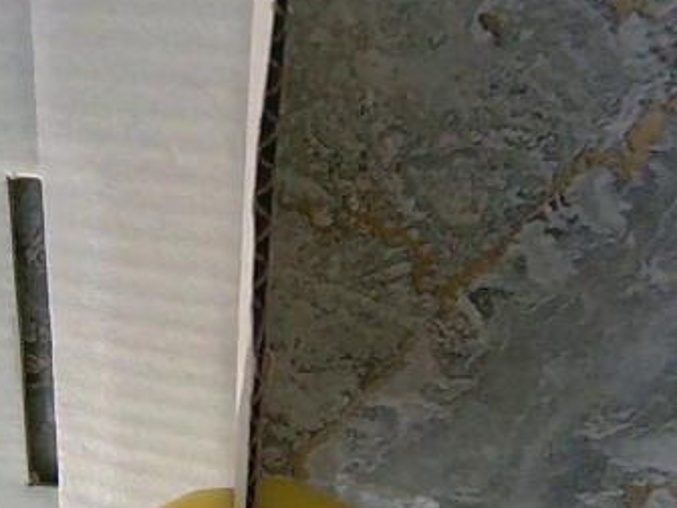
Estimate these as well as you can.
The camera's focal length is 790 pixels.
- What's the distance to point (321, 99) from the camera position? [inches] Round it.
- around 4 in
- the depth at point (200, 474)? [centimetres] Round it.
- around 12 cm
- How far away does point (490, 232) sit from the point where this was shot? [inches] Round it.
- around 4 in
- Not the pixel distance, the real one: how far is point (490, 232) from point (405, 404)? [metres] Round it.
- around 0.03 m
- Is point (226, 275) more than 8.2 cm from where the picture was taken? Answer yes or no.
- yes
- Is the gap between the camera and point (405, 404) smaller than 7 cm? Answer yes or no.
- no
